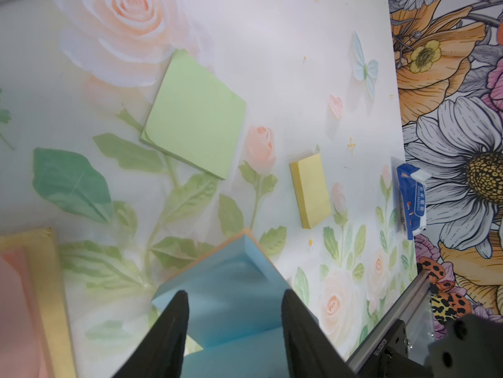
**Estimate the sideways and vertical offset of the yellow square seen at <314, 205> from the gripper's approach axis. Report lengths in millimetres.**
Right: 95 millimetres / down: 53 millimetres

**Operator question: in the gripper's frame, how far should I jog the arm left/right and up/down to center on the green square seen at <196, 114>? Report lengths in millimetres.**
Left: 35 millimetres / up: 54 millimetres

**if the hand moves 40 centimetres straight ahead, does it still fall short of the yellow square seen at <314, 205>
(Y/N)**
N

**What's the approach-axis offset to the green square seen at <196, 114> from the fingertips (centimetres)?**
Roughly 12.6 centimetres

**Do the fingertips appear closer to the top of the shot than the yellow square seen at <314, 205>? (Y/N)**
N

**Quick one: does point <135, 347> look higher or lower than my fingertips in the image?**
Lower

